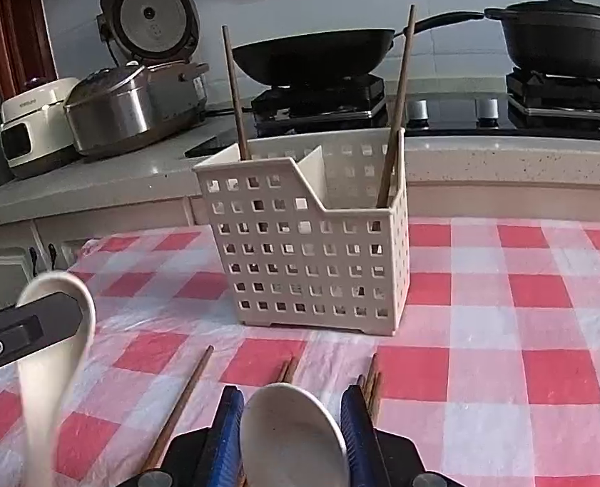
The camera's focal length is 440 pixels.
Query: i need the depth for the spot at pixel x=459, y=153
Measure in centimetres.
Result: Depth: 47 cm.
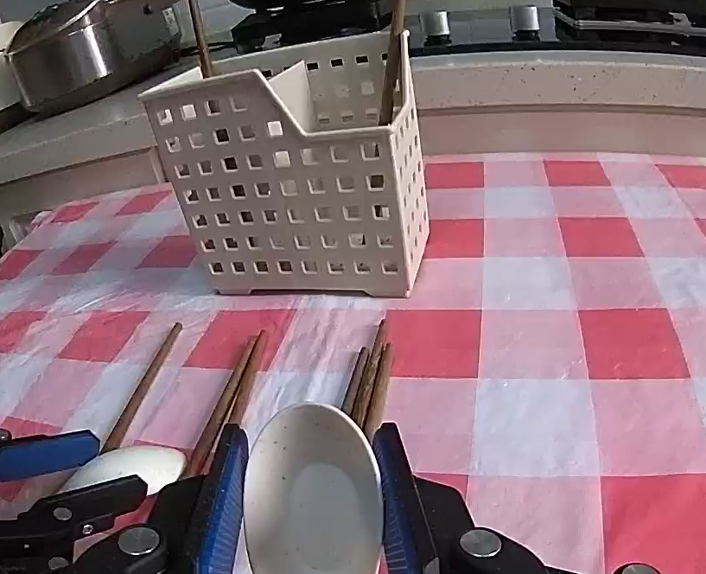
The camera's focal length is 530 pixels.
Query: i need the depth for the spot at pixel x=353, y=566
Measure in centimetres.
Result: Depth: 11 cm.
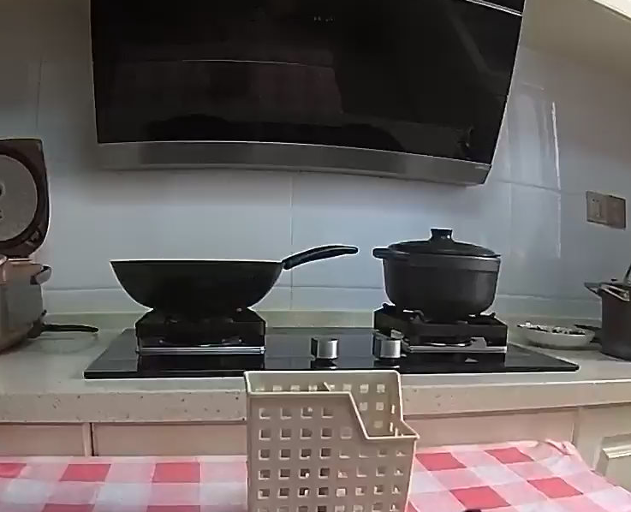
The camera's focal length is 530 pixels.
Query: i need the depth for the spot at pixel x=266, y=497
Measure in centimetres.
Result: Depth: 41 cm.
